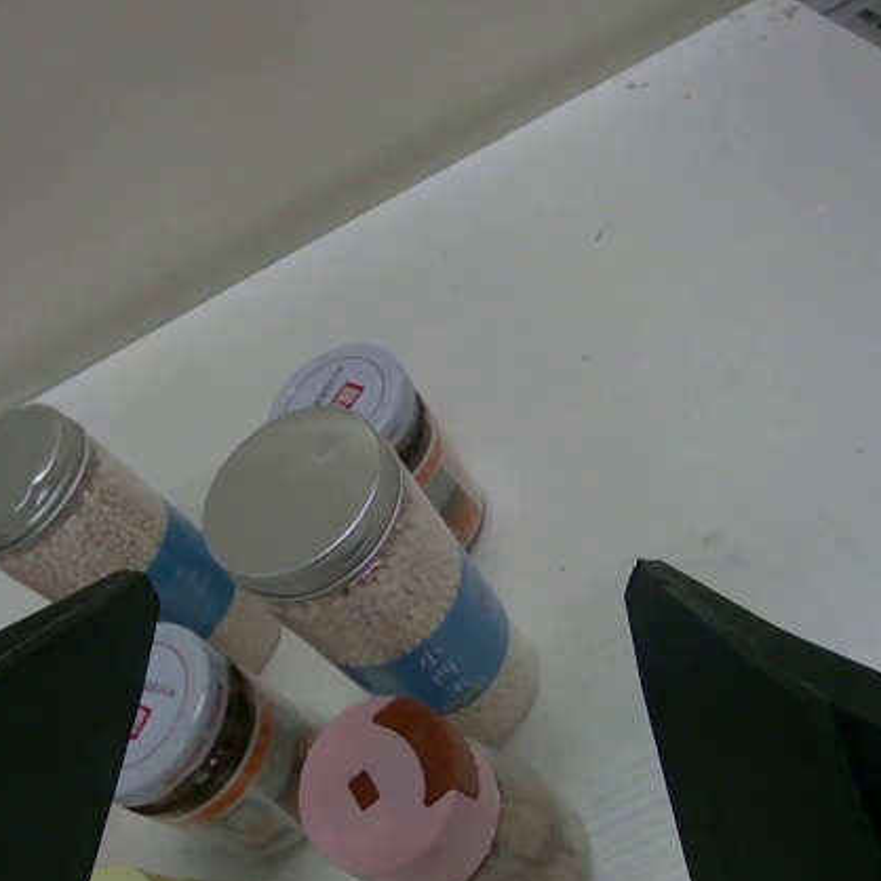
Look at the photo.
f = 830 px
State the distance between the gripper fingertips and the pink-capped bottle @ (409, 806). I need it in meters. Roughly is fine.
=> Distance is 0.09 m.
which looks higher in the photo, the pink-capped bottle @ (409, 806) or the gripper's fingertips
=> In the photo, the gripper's fingertips appear higher than the pink-capped bottle @ (409, 806).
